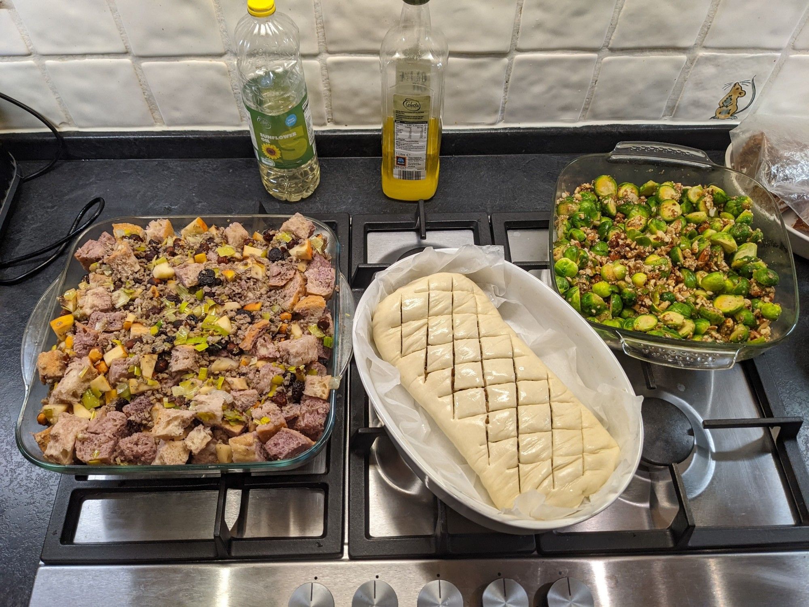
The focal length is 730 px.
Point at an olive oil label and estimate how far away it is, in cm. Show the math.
Pixel: (410, 136)
Endpoints: (409, 179), (411, 94)
Span in the image = √((411 − 409)² + (179 − 94)²) = 85 px
Physical span ≈ 9.1 cm
Distance = focal length × physical span ÷ span in the image = 730 × 9.1 ÷ 85 = 78.2 cm
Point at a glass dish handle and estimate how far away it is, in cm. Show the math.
Pixel: (678, 355)
Endpoints: (621, 347), (735, 362)
Span in the image = √((735 − 621)² + (362 − 347)²) = 115 px
Physical span ≈ 10.7 cm
Distance = focal length × physical span ÷ span in the image = 730 × 10.7 ÷ 115 = 67.9 cm
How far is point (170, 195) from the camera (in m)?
0.881
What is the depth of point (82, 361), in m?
0.653
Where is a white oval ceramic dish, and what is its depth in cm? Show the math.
Pixel: (586, 370)
Endpoints: (356, 351), (642, 438)
Span in the image = √((642 − 356)² + (438 − 351)²) = 299 px
Physical span ≈ 27.7 cm
Distance = focal length × physical span ÷ span in the image = 730 × 27.7 ÷ 299 = 67.6 cm
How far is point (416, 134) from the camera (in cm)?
77.8
